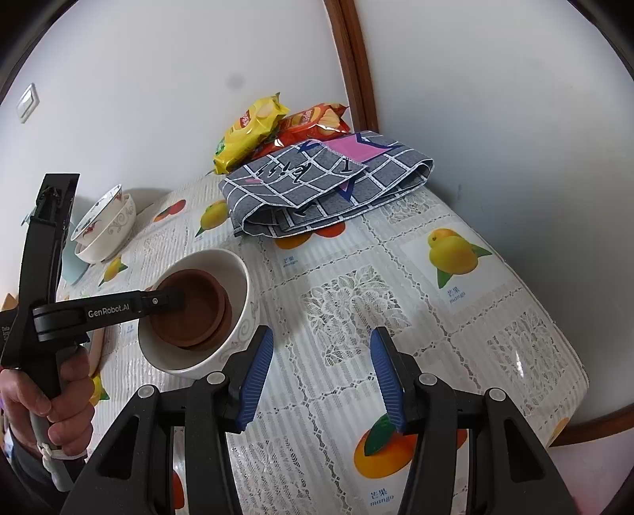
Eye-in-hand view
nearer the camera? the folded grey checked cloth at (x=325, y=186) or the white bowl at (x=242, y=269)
The white bowl.

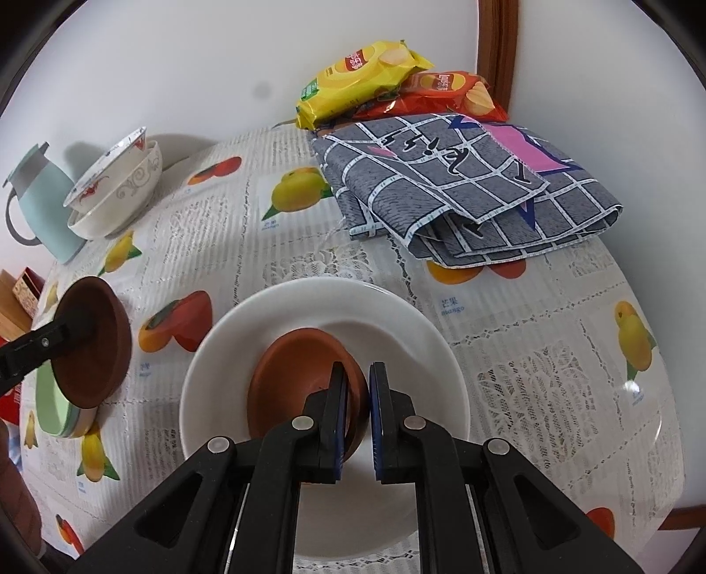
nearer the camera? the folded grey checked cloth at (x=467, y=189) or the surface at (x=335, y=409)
The surface at (x=335, y=409).

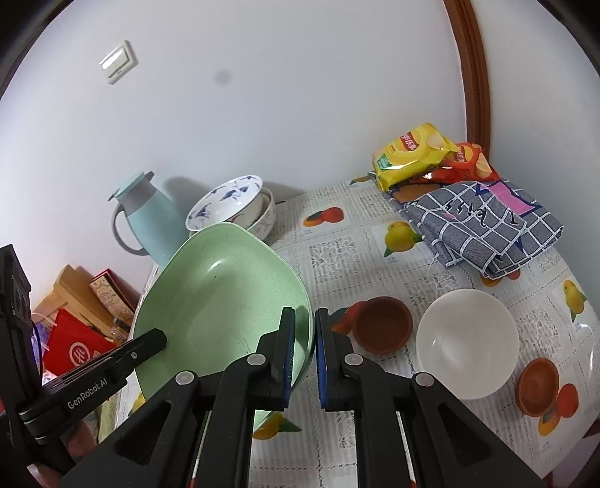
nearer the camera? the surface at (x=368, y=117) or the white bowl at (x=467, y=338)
The white bowl at (x=467, y=338).

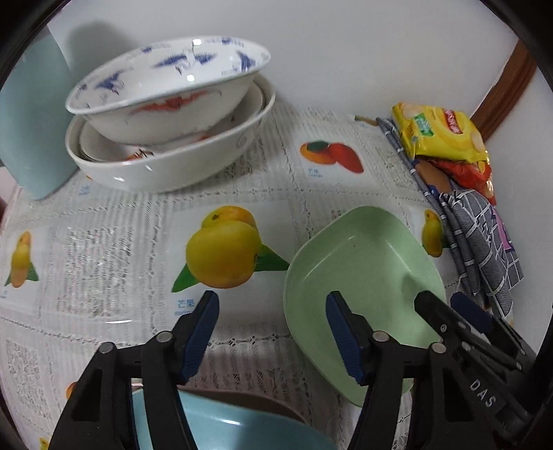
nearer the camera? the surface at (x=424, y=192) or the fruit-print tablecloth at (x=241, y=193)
The fruit-print tablecloth at (x=241, y=193).

